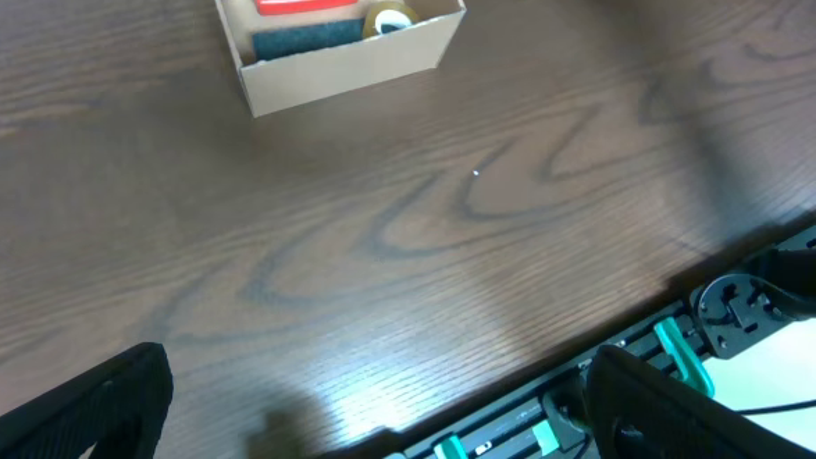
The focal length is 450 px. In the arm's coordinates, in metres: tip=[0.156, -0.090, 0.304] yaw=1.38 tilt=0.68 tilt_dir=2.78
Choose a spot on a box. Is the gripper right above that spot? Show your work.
Box: at (298, 78)
Where the gripper would land: (323, 322)
Offset right in the image ≈ -0.030 m
Offset up in the image ≈ 0.200 m
Image right, in the arm's axes = (cos(yaw), sin(yaw)) = (cos(1.38), sin(1.38)) = (0.190, 0.982)
Image up, in the arm's axes = (-sin(yaw), cos(yaw)) = (-0.982, 0.190)
Move = offset right × image right + offset up × image up = -0.030 × (0.190, 0.982) + 0.200 × (-0.982, 0.190) = (-0.202, 0.009) m
Goal = tip + move = (0.156, -0.090) + (-0.202, 0.009) = (-0.046, -0.081) m
Distance to move = √((-0.202)² + 0.009²) = 0.202 m
Lined up (within 0.02 m)? 0.202 ≥ 0.02, so no
